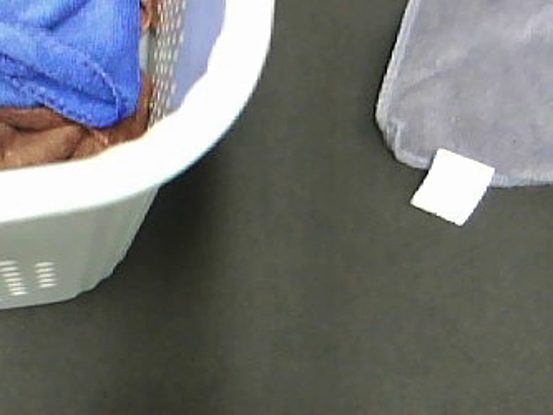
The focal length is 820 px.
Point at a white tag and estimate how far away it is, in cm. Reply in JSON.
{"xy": [455, 183], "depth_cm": 37.2}
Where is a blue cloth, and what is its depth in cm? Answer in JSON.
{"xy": [20, 20], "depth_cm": 29.1}
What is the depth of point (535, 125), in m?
0.383
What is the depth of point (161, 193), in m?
0.353
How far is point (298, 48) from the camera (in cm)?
37.3
